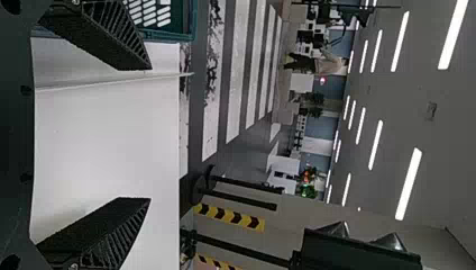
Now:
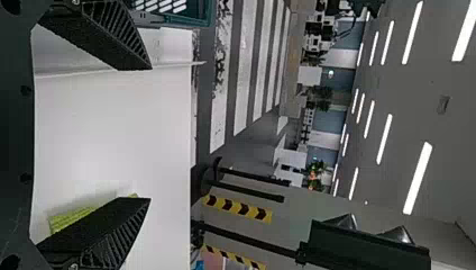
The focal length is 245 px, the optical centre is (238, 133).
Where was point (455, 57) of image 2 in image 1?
[441, 65]
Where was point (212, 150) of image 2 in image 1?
[204, 158]
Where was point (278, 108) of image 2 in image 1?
[271, 115]
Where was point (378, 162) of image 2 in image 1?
[370, 168]
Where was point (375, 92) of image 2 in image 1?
[366, 99]
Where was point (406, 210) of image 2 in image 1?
[398, 216]
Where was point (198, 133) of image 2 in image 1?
[189, 141]
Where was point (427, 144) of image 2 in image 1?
[416, 150]
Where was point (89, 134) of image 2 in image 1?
[70, 150]
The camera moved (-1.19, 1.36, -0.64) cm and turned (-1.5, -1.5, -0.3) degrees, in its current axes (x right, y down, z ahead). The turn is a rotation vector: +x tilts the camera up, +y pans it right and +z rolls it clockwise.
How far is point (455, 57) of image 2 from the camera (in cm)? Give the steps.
Same point in image 1: (441, 65)
Lens distortion: small
With the camera's turn undone = (441, 65) rotated by (1.5, 1.5, 0.3) degrees = (454, 58)
Disparity in x = 454 - 455 = -1 px, too small to triangulate
Depth ≈ 324.2 cm
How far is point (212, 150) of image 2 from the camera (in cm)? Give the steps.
Same point in image 1: (204, 158)
Lens distortion: small
With the camera's turn undone = (204, 158) rotated by (1.5, 1.5, 0.3) degrees = (210, 151)
Disparity in x = 210 - 212 = -2 px, too small to triangulate
Depth ≈ 282.1 cm
